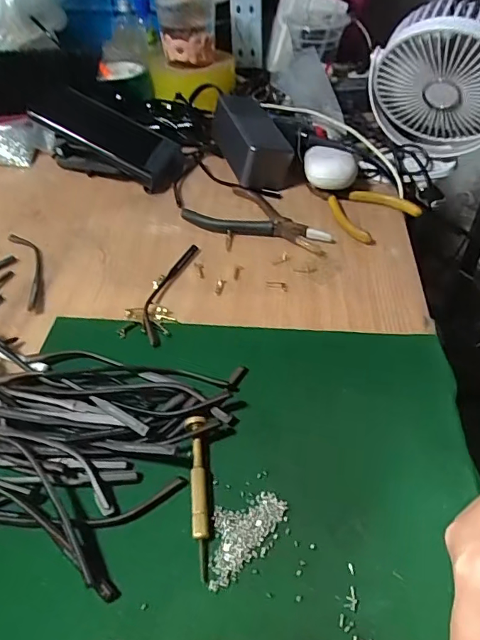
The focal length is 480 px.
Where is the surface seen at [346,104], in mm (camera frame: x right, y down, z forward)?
(154, -311, 689)

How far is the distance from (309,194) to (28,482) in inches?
15.64

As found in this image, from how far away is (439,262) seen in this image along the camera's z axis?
1355mm

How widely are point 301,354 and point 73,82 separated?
1.530ft

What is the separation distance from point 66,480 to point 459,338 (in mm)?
1220

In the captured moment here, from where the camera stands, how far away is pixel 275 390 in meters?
0.344

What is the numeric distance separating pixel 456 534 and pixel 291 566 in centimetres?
8.9

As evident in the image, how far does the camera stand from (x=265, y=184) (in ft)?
1.714

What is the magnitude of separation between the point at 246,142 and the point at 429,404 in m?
0.327

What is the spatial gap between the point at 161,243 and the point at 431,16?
1.127 feet

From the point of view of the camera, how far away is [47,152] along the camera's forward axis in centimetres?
63.1

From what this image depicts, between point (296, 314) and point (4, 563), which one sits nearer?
point (4, 563)

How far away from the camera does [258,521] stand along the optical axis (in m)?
0.272

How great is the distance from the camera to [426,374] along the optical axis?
0.345 metres

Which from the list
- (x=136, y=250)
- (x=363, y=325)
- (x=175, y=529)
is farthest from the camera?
(x=136, y=250)

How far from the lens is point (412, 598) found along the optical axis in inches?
9.55

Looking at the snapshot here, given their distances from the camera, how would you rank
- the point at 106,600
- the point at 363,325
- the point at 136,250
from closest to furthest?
1. the point at 106,600
2. the point at 363,325
3. the point at 136,250

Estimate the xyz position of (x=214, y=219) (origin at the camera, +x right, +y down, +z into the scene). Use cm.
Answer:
(-2.5, -10.1, 48.2)

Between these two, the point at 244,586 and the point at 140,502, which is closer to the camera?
the point at 244,586

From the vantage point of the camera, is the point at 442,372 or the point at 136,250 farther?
the point at 136,250

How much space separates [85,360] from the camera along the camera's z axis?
363 mm

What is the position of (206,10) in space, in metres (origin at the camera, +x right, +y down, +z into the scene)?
(-0.047, -0.432, 0.665)

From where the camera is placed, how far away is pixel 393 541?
263 mm
